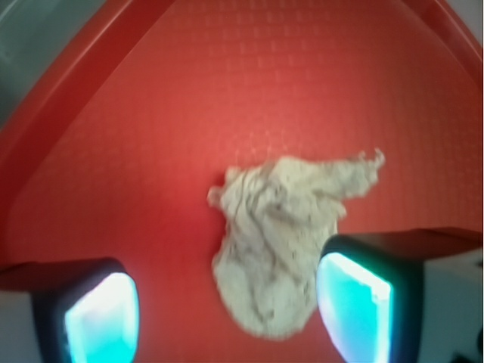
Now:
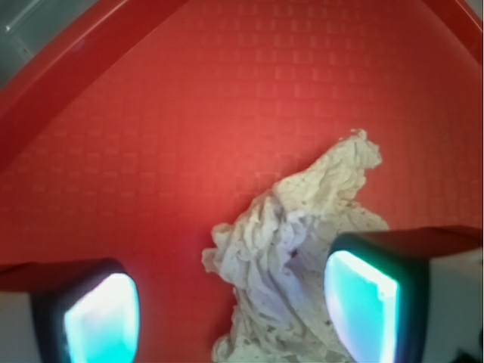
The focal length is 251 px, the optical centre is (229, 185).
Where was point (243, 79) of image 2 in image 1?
[232, 70]
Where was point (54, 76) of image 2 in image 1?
[68, 85]
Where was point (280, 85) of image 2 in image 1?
[263, 72]
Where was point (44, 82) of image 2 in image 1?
[61, 91]
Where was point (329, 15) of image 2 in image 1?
[298, 4]
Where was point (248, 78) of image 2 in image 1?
[235, 69]
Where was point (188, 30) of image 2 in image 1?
[179, 30]
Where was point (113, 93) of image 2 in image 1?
[121, 94]
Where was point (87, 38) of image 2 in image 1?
[93, 48]
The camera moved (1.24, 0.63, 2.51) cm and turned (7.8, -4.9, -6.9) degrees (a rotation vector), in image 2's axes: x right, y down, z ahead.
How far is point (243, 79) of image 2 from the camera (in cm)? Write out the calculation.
In image 1: (232, 70)
Lens distortion: small
Corrected for the turn = (232, 70) rotated by (-7.8, 4.9, 6.9) degrees = (264, 111)
Shift in y = 111 - 79 = 32 px
Pixels from centre = 111 - 185 = -74 px
Depth = (focal length * move down - pixels from centre * move ahead) / shift = (251 * 0.63 - (-74) * 2.51) / 32 = (158.13 - (-185.74)) / 32 = 343.87 / 32 = 10.7 cm
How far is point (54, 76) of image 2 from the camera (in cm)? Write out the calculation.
In image 1: (68, 85)
Lens distortion: too large to triangulate
Depth by eye: about 9.5 cm
